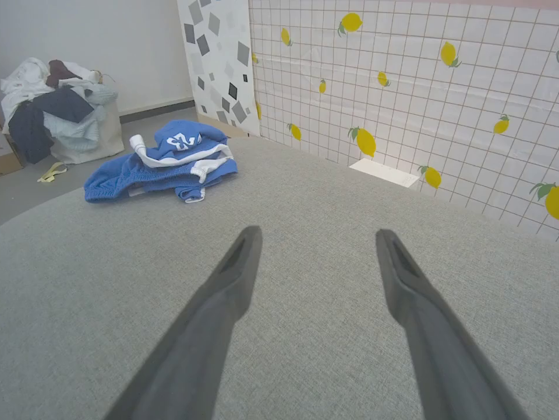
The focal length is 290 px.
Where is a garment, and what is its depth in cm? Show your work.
Location: (30, 137)
Edges: (20, 103), (39, 161)
Apparent size = √((39 − 20)² + (161 − 103)²) = 61 px
True size ≈ 24.8 cm
Depth = focal length × true size / apparent size = 290 × 24.8 / 61 = 117.9 cm
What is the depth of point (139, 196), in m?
0.41
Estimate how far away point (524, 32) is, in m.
0.63
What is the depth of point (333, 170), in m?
0.49
